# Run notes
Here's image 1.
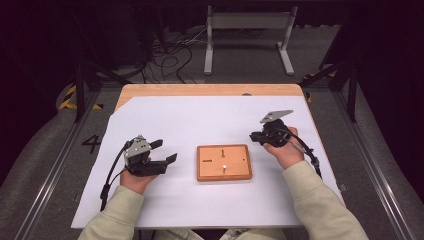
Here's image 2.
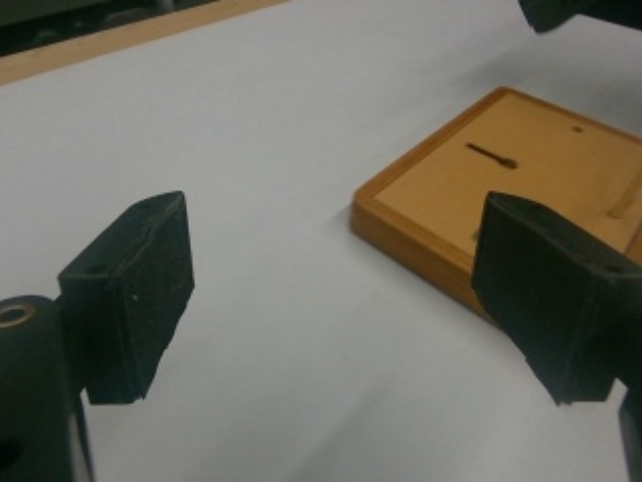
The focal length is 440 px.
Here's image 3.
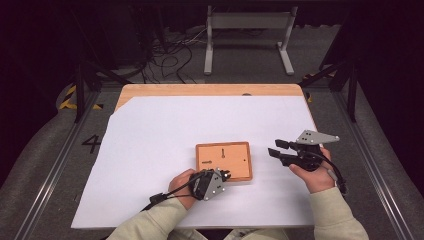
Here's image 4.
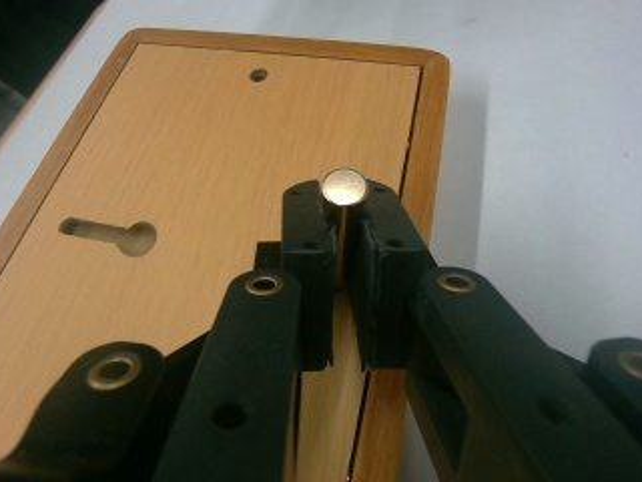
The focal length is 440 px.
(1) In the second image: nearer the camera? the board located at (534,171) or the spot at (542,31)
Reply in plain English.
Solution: Closer: the board located at (534,171)
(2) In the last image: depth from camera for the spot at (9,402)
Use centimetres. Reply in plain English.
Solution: Estimated at 9.0 centimetres.
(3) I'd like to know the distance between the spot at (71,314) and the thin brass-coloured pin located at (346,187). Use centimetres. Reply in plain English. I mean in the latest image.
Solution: Close to 7.0 centimetres.
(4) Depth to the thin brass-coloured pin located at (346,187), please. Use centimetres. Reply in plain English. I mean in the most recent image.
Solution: The thin brass-coloured pin located at (346,187) sits about 9.1 centimetres away.
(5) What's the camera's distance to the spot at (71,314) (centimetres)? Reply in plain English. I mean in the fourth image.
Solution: Roughly 10.0 centimetres from the viewpoint.
